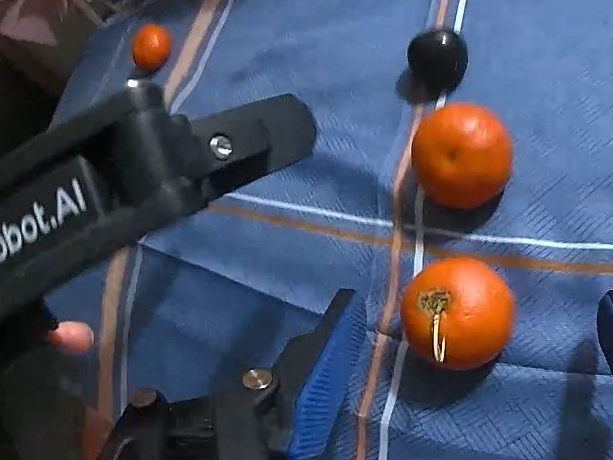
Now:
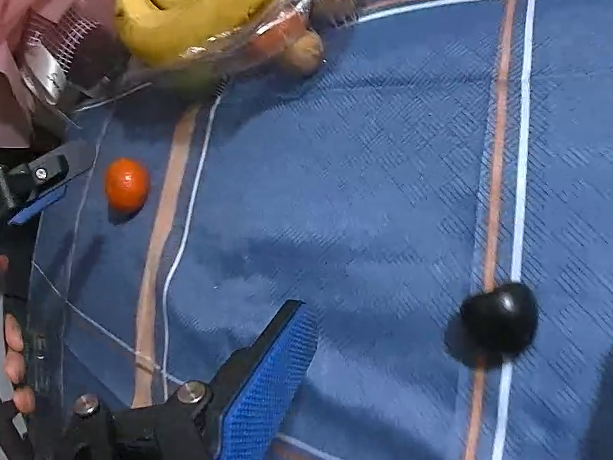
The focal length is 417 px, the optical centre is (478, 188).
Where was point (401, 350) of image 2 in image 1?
[359, 102]
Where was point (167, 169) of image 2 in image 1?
[191, 31]
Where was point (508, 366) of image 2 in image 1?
[440, 102]
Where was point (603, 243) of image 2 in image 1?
[520, 18]
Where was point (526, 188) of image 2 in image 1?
out of view
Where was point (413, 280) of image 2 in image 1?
[377, 54]
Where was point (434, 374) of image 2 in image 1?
[381, 115]
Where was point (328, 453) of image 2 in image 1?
[282, 203]
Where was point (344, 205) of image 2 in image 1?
[334, 18]
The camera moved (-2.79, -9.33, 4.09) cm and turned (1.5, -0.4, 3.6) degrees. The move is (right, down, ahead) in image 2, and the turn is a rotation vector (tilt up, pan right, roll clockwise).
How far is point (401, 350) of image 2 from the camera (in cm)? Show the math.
Match in image 1: (359, 102)
Lens distortion: too large to triangulate
Depth ≈ 14.8 cm
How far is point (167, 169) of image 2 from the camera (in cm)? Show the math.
Match in image 1: (191, 31)
Lens distortion: too large to triangulate
Depth ≈ 23.1 cm
